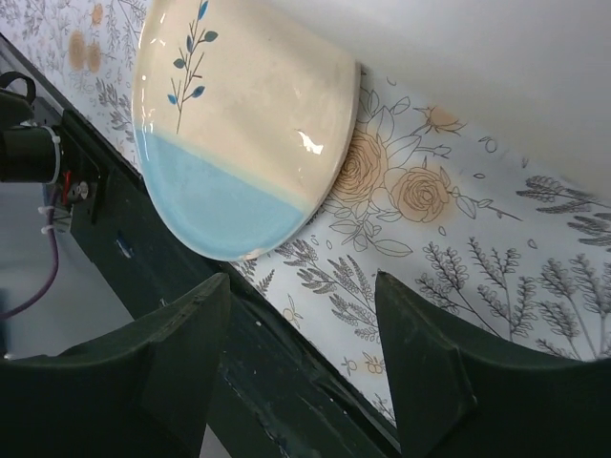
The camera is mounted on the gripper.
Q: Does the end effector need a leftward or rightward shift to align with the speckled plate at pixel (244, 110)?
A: left
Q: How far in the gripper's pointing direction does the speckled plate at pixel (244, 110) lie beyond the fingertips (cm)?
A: 13.6
